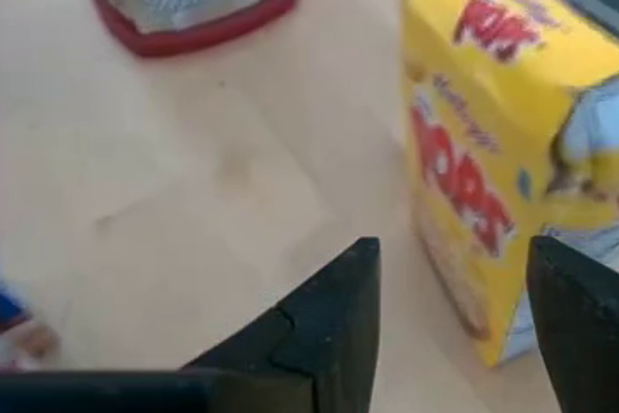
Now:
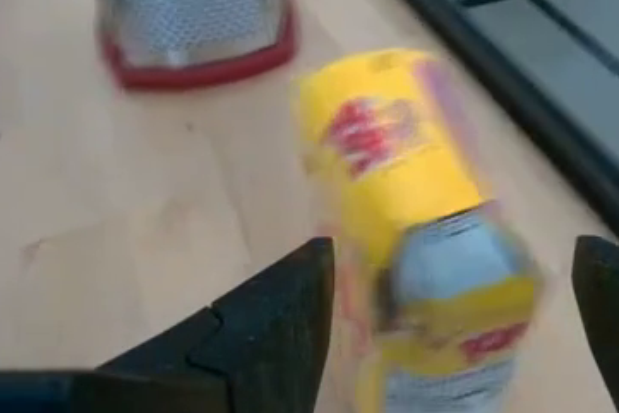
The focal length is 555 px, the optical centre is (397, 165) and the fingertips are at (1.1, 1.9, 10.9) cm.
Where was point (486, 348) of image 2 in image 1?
out of view
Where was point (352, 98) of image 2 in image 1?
out of view
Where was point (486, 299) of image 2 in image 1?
out of view
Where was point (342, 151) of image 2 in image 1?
[480, 42]
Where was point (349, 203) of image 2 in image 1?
[506, 85]
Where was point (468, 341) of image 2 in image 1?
out of view
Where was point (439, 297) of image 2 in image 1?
[607, 150]
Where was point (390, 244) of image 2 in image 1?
[562, 108]
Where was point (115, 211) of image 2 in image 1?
[174, 175]
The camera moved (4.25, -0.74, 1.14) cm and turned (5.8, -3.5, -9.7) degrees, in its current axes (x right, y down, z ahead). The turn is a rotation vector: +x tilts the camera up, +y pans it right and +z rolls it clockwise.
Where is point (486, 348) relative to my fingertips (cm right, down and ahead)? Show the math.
Same point in image 1: out of view, so can't triangulate
Estimated depth ≈ 10.8 cm
Right of the camera = (x − centre x) × depth / focal length = (486 − 397) × 10.8 / 555 = 1.7 cm
Down from the camera = (y − centre y) × depth / focal length = (348 − 165) × 10.8 / 555 = 3.6 cm
Offset = (right, down, depth) − fingertips = (1.7, 3.6, 10.8) − (1.1, 1.9, 10.9) = (0.6, 1.7, -0.1) cm
Between the fingers? maybe
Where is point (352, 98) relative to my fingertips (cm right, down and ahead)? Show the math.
Same point in image 1: out of view, so can't triangulate
Estimated depth ≈ 12.9 cm
Right of the camera = (x − centre x) × depth / focal length = (352 − 397) × 12.9 / 555 = -1.0 cm
Down from the camera = (y − centre y) × depth / focal length = (98 − 165) × 12.9 / 555 = -1.6 cm
Offset = (right, down, depth) − fingertips = (-1.0, -1.6, 12.9) − (1.1, 1.9, 10.9) = (-2.1, -3.5, 2.0) cm
Between the fingers? no
